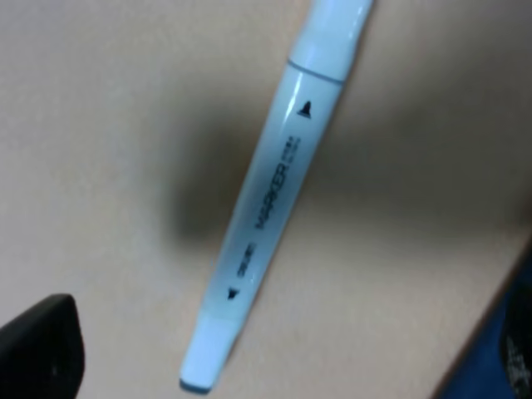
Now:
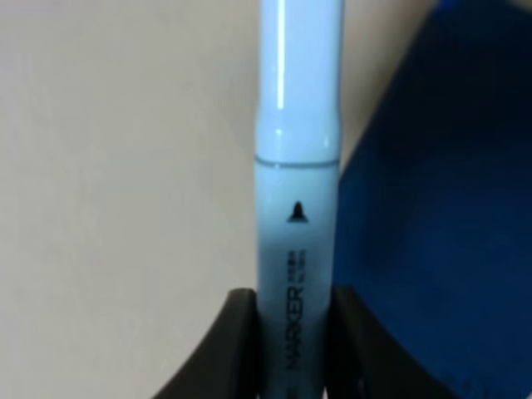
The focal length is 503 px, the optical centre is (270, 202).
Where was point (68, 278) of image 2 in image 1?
out of view
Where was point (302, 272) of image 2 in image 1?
moved
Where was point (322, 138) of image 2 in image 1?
moved
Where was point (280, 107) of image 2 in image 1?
moved
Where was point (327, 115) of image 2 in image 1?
moved
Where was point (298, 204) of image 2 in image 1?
moved
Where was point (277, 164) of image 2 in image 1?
moved
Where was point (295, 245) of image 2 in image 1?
moved
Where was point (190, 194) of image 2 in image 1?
out of view
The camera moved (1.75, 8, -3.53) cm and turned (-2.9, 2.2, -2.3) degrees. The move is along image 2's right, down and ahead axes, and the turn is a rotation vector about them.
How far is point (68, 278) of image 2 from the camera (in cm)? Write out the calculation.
In image 1: out of view, so can't triangulate
Estimated depth: about 25.2 cm
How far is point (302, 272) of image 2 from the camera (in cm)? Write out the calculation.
In image 1: it moved, so can't triangulate
Estimated depth: about 9.6 cm
